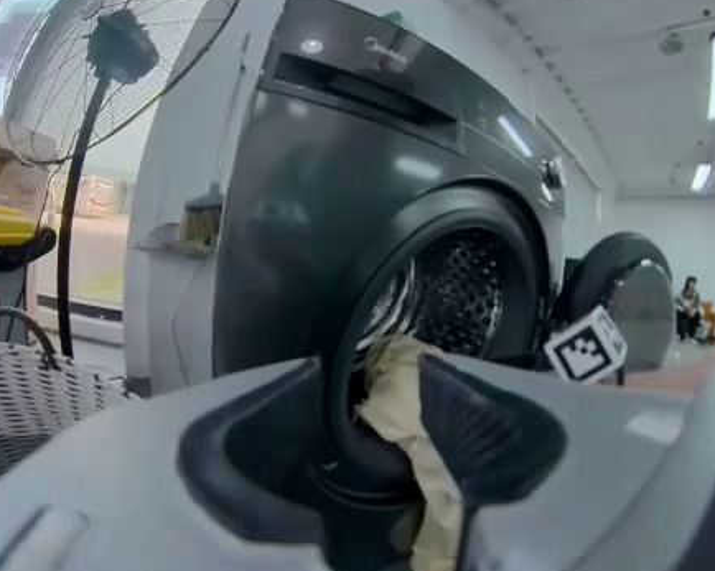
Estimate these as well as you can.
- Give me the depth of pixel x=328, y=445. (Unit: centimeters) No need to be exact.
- Its depth is about 25 cm.
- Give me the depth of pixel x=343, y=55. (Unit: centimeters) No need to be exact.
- Its depth is about 16 cm.
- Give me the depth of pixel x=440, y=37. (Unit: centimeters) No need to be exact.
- Its depth is about 101 cm.
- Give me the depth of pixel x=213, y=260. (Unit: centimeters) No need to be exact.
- Its depth is about 61 cm.
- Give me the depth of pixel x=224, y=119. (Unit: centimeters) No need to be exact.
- Its depth is about 69 cm.
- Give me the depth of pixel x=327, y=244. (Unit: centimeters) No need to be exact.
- Its depth is about 19 cm.
